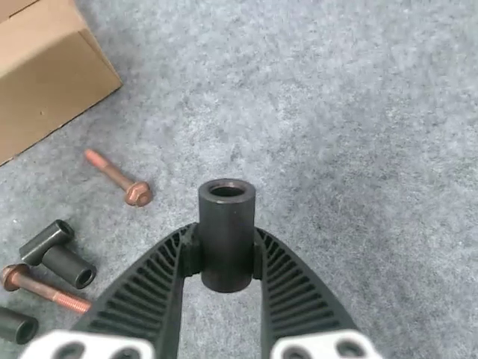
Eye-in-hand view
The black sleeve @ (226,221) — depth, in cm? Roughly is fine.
Close to 10 cm.

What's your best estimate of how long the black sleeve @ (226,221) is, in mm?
around 39 mm

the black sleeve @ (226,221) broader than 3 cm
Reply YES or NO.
NO

